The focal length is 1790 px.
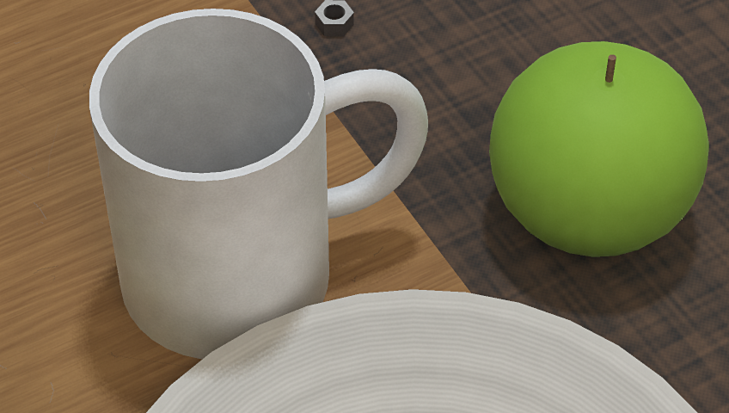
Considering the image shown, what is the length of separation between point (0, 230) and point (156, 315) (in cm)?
7.8

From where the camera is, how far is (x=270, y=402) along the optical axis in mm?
558

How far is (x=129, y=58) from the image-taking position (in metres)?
0.553

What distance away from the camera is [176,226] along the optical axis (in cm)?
53.1

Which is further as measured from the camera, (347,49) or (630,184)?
(347,49)

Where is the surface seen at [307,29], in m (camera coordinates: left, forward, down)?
(0.022, 0.680, -0.067)

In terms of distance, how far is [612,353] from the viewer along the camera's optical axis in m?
0.561

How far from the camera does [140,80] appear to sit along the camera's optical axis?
56.4cm

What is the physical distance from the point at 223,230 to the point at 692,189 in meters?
0.156

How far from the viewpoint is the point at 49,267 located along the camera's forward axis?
23.91 inches

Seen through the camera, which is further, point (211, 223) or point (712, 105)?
point (712, 105)

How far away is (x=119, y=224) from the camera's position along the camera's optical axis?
0.552 metres

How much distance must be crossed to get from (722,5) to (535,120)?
5.98 inches

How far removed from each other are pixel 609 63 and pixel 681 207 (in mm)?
54

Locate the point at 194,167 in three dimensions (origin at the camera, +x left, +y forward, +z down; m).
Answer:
(0.058, 0.609, -0.013)

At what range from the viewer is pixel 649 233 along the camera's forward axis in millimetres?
580

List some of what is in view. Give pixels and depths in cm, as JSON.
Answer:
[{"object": "nut", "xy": [334, 11], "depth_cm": 68.2}]

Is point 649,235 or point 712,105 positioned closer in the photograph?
point 649,235
